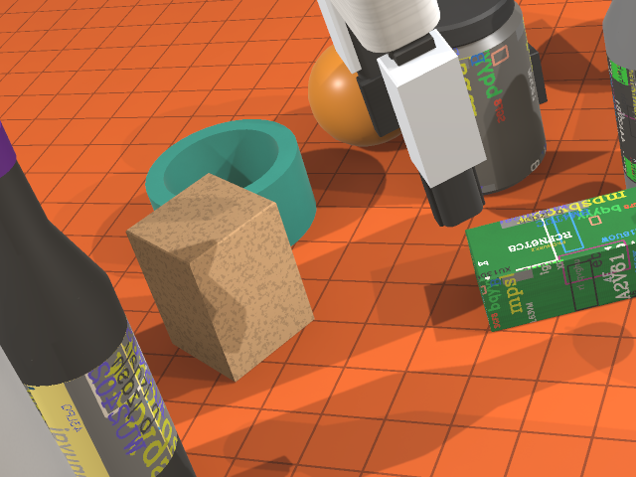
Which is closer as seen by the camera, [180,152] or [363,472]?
[363,472]

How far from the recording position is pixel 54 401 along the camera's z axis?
1.999 ft

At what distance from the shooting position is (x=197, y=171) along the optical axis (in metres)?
0.890

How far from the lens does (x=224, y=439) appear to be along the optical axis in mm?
718

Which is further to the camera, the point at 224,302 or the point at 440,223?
the point at 224,302

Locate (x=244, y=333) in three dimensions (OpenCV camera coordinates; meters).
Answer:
(-0.040, 0.053, 0.745)

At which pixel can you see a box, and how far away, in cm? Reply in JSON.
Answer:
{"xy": [222, 274], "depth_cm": 72.1}

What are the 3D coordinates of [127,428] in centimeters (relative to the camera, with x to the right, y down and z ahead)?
(-8.9, 8.9, 62.8)

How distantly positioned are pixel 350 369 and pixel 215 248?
3.98 inches

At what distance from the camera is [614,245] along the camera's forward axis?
0.705 m

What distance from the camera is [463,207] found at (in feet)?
1.943

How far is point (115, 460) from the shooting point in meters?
0.633

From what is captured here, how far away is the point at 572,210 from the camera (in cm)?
73.8

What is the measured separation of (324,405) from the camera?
2.359 ft

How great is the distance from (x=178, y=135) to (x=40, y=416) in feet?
1.958

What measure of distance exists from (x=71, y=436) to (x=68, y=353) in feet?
0.162

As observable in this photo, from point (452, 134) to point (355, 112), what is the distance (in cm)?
33.1

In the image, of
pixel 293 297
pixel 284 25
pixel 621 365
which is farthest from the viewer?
pixel 284 25
